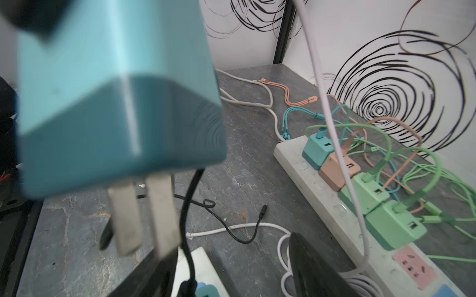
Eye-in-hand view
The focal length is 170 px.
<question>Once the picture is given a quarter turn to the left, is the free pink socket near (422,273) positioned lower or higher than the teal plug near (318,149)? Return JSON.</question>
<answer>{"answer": "higher"}</answer>
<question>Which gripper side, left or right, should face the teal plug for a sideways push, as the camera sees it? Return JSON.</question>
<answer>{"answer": "right"}</answer>
